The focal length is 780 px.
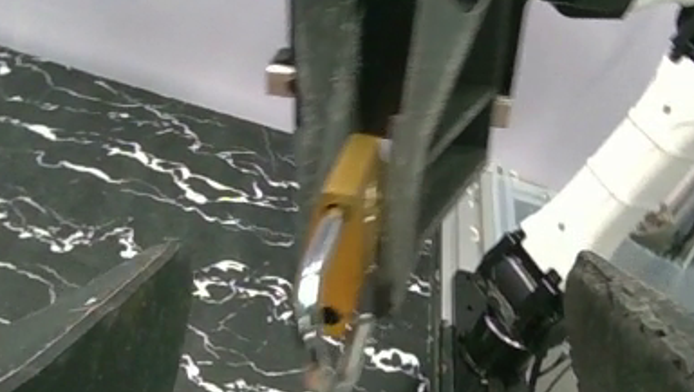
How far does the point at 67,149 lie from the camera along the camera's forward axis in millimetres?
761

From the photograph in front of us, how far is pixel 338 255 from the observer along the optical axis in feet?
0.592

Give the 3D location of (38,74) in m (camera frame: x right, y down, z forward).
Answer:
(-0.321, -0.127, 0.824)

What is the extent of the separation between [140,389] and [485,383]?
60.4cm

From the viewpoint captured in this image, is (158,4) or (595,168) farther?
(158,4)

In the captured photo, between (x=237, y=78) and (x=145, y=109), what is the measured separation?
107mm

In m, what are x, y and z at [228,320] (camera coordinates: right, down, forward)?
(-0.099, 0.105, 0.673)

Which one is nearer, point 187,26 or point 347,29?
point 347,29

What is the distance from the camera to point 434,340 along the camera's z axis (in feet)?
2.374

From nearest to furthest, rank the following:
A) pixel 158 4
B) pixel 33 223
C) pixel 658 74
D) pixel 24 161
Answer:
pixel 658 74
pixel 33 223
pixel 24 161
pixel 158 4

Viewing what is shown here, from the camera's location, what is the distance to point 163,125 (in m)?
0.825

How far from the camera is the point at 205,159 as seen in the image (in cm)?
80.8

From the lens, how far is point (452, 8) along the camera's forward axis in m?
0.192

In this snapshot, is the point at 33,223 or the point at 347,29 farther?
the point at 33,223

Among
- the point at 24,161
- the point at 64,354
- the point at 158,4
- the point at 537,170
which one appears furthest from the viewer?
the point at 537,170

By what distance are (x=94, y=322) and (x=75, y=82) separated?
787 millimetres

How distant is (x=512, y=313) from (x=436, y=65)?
0.486 meters

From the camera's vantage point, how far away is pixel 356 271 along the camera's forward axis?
0.184m

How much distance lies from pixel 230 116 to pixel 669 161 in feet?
1.607

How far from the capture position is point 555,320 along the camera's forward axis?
0.638 m

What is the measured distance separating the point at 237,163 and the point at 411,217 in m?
0.644

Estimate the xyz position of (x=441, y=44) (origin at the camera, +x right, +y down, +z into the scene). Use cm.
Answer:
(2.4, -3.8, 19.3)

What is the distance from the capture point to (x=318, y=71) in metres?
0.198
